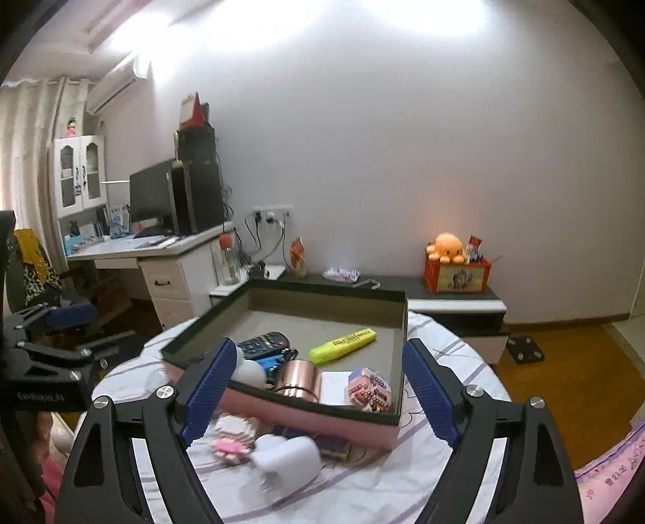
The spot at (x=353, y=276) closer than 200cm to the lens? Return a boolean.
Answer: True
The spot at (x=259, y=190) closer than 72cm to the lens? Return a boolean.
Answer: False
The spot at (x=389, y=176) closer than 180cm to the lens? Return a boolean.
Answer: True
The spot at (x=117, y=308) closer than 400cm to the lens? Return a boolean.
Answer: True
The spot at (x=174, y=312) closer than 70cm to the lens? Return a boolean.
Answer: False
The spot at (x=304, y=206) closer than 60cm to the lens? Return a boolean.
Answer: False
